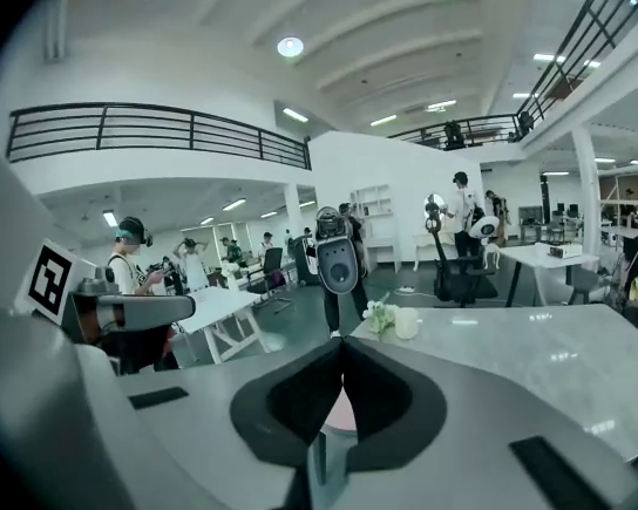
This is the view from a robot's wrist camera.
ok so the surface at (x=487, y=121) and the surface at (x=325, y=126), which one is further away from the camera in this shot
Of the two, the surface at (x=487, y=121) and the surface at (x=325, y=126), the farther is the surface at (x=325, y=126).
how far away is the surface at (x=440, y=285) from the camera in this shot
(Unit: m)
Relative to the camera, the surface at (x=440, y=285) sits at a depth of 1.43 meters.
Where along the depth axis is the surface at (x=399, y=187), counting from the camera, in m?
The z-distance from the camera to the surface at (x=399, y=187) is 3.45 meters.
